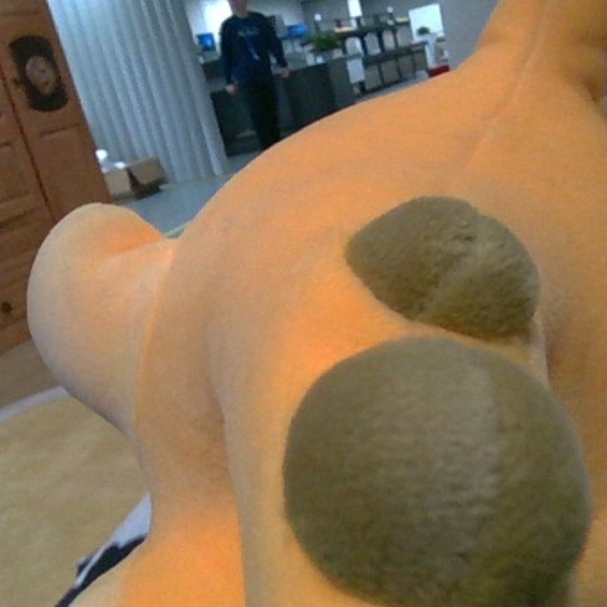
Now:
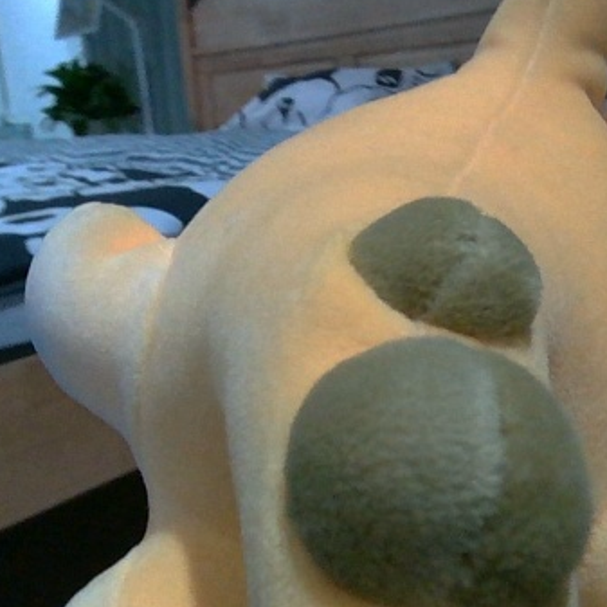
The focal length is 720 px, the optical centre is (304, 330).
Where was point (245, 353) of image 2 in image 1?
moved
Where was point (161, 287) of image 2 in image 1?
moved
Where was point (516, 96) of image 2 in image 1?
moved
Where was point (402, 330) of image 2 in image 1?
moved
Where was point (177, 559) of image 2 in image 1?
moved
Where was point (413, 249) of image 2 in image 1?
moved
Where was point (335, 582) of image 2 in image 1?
on the gripper
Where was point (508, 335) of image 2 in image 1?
on the gripper
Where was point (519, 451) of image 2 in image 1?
on the gripper
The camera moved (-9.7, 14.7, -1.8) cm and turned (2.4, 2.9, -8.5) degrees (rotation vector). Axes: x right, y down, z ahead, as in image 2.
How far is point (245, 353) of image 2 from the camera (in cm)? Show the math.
Same point in image 1: it moved, so can't triangulate
Estimated depth ≈ 7.7 cm
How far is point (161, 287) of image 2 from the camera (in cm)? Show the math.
Same point in image 1: it moved, so can't triangulate
Estimated depth ≈ 13.3 cm
